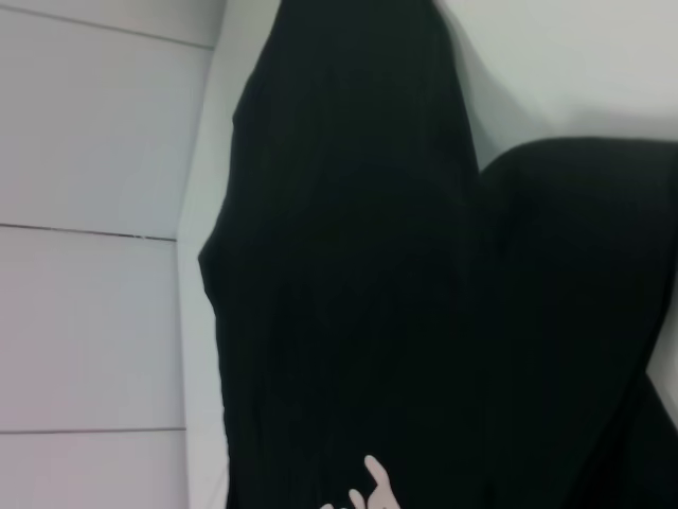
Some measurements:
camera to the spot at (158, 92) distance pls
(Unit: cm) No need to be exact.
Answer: about 100 cm
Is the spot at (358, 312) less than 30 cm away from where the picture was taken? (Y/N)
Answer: N
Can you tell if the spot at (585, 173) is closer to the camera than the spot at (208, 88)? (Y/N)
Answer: Y
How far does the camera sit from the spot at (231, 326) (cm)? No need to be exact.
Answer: about 71 cm
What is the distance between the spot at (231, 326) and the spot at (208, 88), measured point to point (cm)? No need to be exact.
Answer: about 45 cm
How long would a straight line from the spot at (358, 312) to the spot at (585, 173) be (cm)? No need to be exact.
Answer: about 20 cm
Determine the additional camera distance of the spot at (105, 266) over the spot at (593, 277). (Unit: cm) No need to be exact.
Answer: about 91 cm
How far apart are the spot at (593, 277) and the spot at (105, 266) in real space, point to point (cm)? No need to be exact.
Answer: about 103 cm
